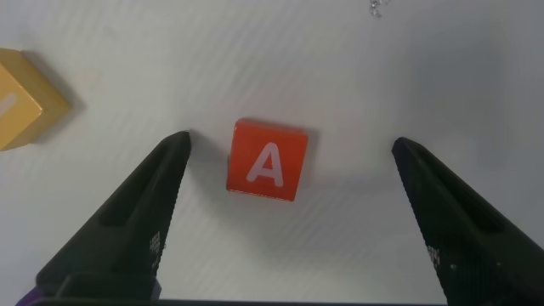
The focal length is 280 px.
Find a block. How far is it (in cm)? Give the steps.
Location: (269, 144)
Edge pixels: (231, 153), (302, 166)
Apparent span = √((302 − 231)² + (166 − 153)²) = 72 px
Physical span ≈ 3.0 cm
Distance = focal length × physical span ÷ apparent span = 280 × 3.0 ÷ 72 = 11.7 cm
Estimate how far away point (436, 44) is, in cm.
11.6
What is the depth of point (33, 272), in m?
0.146
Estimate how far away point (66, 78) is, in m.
0.120
